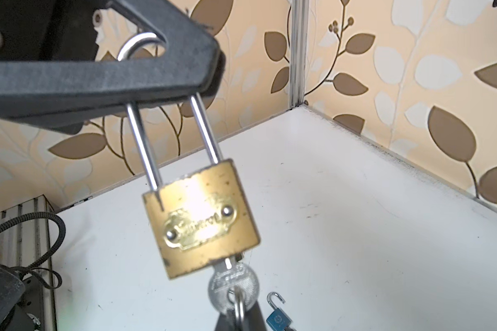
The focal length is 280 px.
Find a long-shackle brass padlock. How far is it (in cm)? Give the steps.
Position in the image: (199, 212)
Edge pixels: (150, 191), (233, 163)
Span in pixels = √((233 - 150)² + (191 - 163)²) = 88 px
Physical span ≈ 2.6 cm
Depth = focal length × physical span / span in pixels = 280 × 2.6 / 88 = 8.3 cm
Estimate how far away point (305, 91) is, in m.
0.876
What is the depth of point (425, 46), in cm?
54.0
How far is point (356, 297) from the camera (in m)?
0.408
